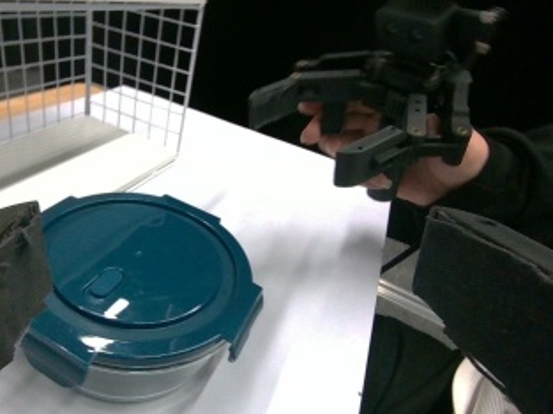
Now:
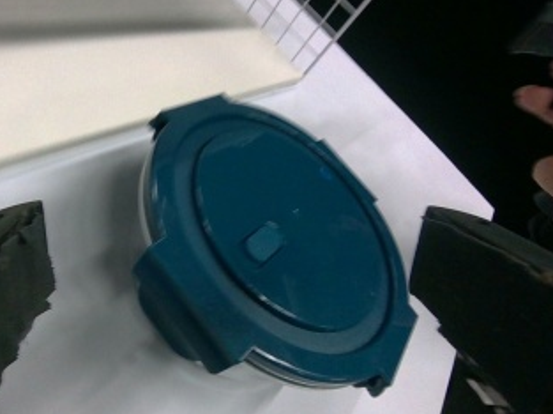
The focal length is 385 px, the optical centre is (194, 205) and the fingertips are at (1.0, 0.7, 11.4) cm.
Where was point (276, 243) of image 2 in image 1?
[117, 279]
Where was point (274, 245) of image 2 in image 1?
[116, 280]
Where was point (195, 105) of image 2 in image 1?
[52, 208]
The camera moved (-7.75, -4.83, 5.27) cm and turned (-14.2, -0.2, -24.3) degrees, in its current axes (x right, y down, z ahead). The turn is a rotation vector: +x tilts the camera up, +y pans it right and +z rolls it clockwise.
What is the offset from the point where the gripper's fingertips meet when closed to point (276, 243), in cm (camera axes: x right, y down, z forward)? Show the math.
In image 1: (117, 279)
Lens distortion: small
Corrected for the turn = (117, 279) rotated by (14.2, 0.2, 24.3) degrees = (115, 148)
Shift in x = 115 − 276 = -161 px
Pixels from centre = 115 − 194 = -79 px
Depth = (focal length × move right − pixels from centre × move ahead) ÷ shift = (385 × (-7.75) − (-79) × 5.27) ÷ (-161) = (-2983.75 − (-416.33)) ÷ (-161) = -2567.42 ÷ (-161) = 15.9 cm
Right of the camera = (x − centre x) × depth ÷ focal length = (276 − 194) × 15.9 ÷ 385 = 3.4 cm
Down from the camera = (y − centre y) × depth ÷ focal length = (243 − 205) × 15.9 ÷ 385 = 1.6 cm
From the fingertips = (right, down, depth) − fingertips = (3.4, 1.6, 15.9) − (1.0, 0.7, 11.4) = (2.4, 0.9, 4.5) cm
Would the fingertips close on that exact spot? no
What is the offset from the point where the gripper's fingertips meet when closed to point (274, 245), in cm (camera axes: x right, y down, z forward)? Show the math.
In image 1: (116, 280)
Lens distortion: small
Corrected for the turn = (116, 280) rotated by (14.2, 0.2, 24.3) degrees = (114, 148)
Shift in x = 114 − 274 = -160 px
Pixels from centre = 114 − 194 = -80 px
Depth = (focal length × move right − pixels from centre × move ahead) ÷ shift = (385 × (-7.75) − (-80) × 5.27) ÷ (-160) = (-2983.75 − (-421.6)) ÷ (-160) = -2562.15 ÷ (-160) = 16.0 cm
Right of the camera = (x − centre x) × depth ÷ focal length = (274 − 194) × 16.0 ÷ 385 = 3.3 cm
Down from the camera = (y − centre y) × depth ÷ focal length = (245 − 205) × 16.0 ÷ 385 = 1.7 cm
From the fingertips = (right, down, depth) − fingertips = (3.3, 1.7, 16.0) − (1.0, 0.7, 11.4) = (2.3, 1.0, 4.6) cm
Would the fingertips close on that exact spot? no
